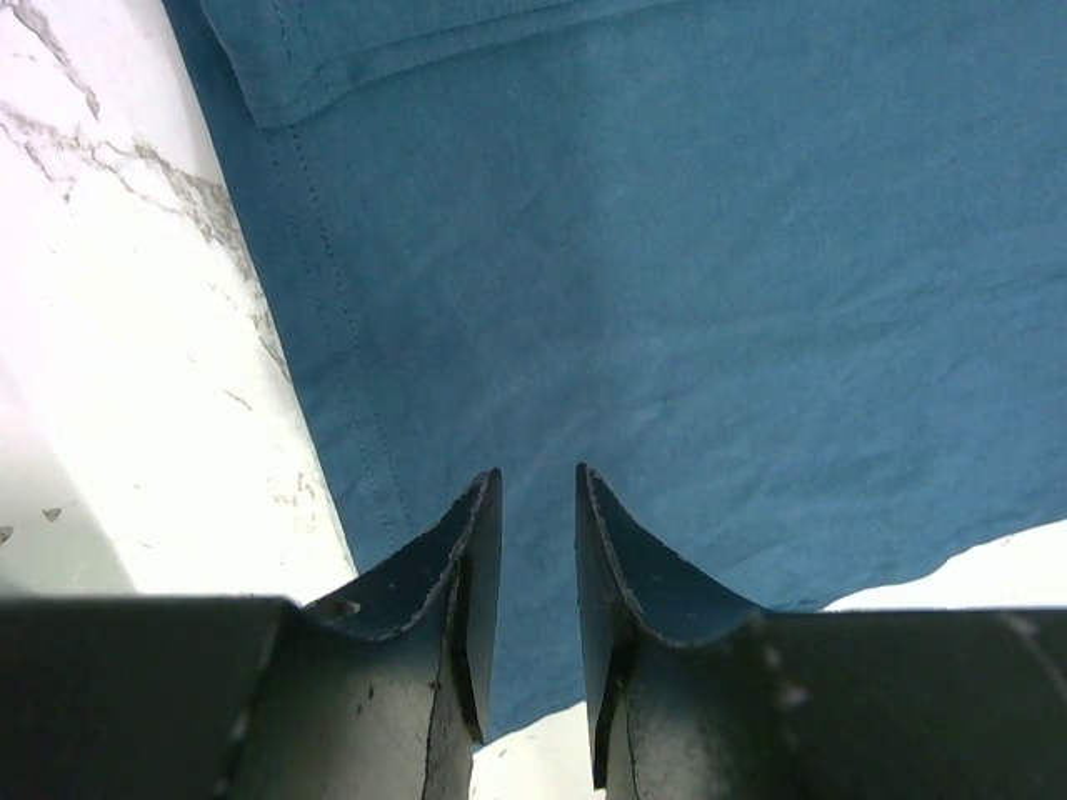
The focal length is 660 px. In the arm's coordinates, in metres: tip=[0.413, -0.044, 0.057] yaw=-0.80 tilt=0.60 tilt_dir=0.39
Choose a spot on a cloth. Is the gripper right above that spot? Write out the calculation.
Cloth: pixel (724, 254)
Where the gripper would land: (499, 418)
Offset right in the image ≈ 0.067 m
Offset up in the image ≈ 0.045 m
Image right, in the arm's axes = (cos(yaw), sin(yaw)) = (cos(-0.80), sin(-0.80)) = (0.697, -0.717)
Image up, in the arm's axes = (-sin(yaw), cos(yaw)) = (0.717, 0.697)
Move = offset right × image right + offset up × image up = 0.067 × (0.697, -0.717) + 0.045 × (0.717, 0.697) = (0.079, -0.017) m
New position = tip + move = (0.413, -0.044) + (0.079, -0.017) = (0.492, -0.061) m
Length of the move = √(0.079² + (-0.017)²) = 0.081 m
Lined up (within 0.02 m)? 0.081 ≥ 0.02, so no
